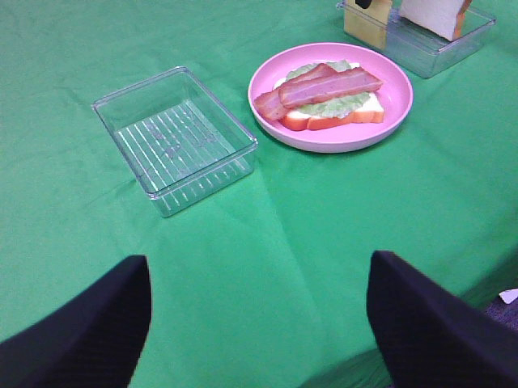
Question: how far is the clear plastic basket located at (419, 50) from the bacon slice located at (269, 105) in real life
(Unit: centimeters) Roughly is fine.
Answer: 23 centimetres.

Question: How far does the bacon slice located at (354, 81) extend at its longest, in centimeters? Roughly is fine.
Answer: 13 centimetres.

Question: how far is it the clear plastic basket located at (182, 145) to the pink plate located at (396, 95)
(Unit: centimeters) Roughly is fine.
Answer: 29 centimetres.

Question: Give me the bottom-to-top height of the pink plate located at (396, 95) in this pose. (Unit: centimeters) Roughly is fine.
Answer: 3 centimetres.

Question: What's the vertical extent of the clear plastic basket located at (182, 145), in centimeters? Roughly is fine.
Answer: 5 centimetres.

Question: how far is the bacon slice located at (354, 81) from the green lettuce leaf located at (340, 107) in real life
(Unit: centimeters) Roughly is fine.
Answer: 5 centimetres.

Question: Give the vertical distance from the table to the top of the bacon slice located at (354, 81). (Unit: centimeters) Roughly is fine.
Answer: 4 centimetres.

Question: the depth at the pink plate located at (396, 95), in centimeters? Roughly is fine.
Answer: 53 centimetres.

